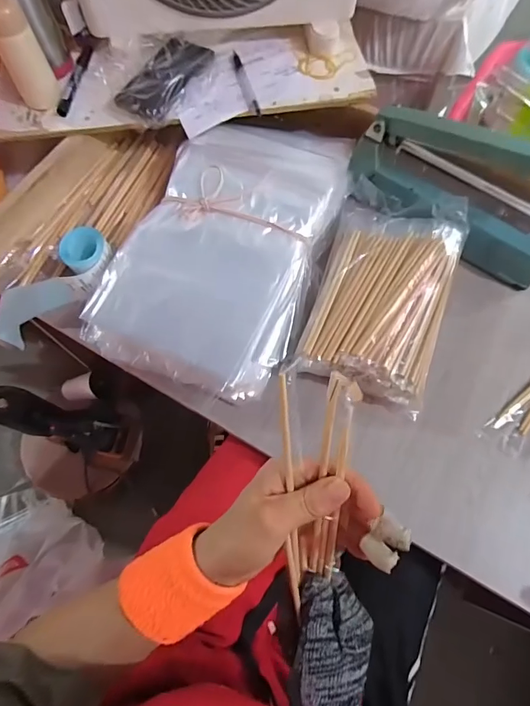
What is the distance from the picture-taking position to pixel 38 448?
2.920 feet

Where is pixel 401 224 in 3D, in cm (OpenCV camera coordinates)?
(18.2, -17.0, 53.8)

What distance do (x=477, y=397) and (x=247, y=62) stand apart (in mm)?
584

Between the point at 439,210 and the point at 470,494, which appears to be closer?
the point at 470,494

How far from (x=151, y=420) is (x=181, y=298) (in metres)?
0.507

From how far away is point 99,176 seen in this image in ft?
1.988

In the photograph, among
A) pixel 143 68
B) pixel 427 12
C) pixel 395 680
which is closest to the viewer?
pixel 395 680

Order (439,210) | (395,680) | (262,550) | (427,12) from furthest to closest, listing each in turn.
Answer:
(427,12) > (439,210) > (395,680) > (262,550)

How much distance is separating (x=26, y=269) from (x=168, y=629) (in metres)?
0.494

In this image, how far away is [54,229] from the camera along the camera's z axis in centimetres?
57.7

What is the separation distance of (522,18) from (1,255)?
2382 mm

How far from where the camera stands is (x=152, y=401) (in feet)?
2.930

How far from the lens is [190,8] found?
559 mm

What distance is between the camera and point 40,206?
56.5 cm

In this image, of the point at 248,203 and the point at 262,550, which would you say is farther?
the point at 248,203

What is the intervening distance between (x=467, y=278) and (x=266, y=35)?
1.633ft

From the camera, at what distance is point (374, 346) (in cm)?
45.8

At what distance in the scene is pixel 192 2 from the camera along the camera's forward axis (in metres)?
0.551

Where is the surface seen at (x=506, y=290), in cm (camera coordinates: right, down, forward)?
(33.5, -8.7, 56.2)

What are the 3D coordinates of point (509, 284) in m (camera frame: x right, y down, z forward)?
(0.336, -0.095, 0.558)

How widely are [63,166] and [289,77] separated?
358 millimetres

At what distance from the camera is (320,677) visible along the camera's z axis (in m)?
0.273

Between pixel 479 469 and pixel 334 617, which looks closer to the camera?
pixel 334 617
